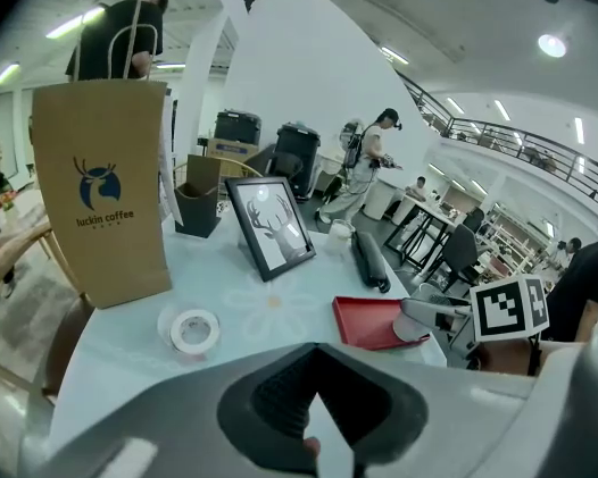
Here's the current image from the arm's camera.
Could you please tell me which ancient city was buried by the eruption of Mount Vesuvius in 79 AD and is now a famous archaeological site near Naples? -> The city was Pompeii.
Estimate, in the real 3D scene, the distance from pixel (x=279, y=118) to pixel (x=459, y=198). -> Around 4.64 m.
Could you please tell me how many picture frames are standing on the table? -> There is one picture frame standing on the table.
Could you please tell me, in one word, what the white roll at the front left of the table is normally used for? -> Sticking
Camera-to-pixel (x=280, y=110) range? -> Around 2.37 m.
depth from camera for the tray @ (x=363, y=321) -> Around 0.27 m.
Estimate depth: pixel (x=459, y=194). -> Around 3.41 m.
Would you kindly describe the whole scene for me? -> A pale table in a bright, open indoor space holds a brown paper coffee bag, a framed deer picture, a roll of tape, a red tray and a few other items. A dark gripper is in the foreground, and another gripper with a black-and-white patterned cube reaches in from the right. In the background there are people, desks, chairs and an upper level with a railing.
